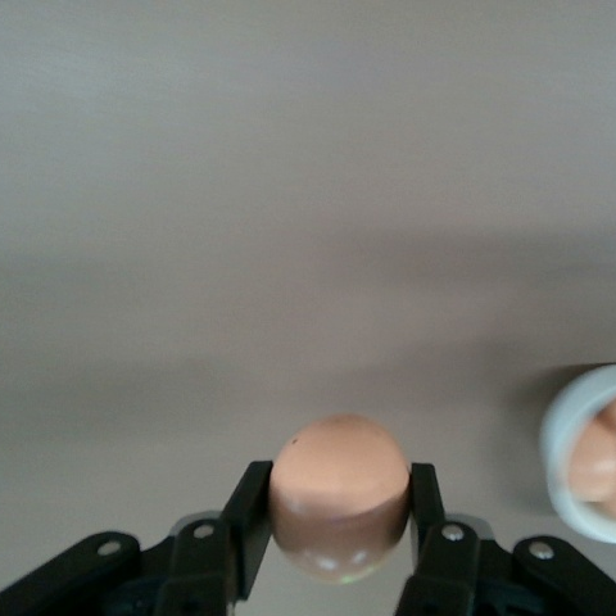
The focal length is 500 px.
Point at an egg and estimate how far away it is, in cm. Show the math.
Position in the image: (338, 493)
Edges: (338, 416), (338, 581)
Span in the image = 581 - 416 = 165 px
Physical span ≈ 4.7 cm
Depth = focal length * physical span / span in the image = 500 * 4.7 / 165 = 14.2 cm
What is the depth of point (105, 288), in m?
0.288
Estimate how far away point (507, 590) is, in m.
0.103
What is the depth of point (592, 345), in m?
0.322
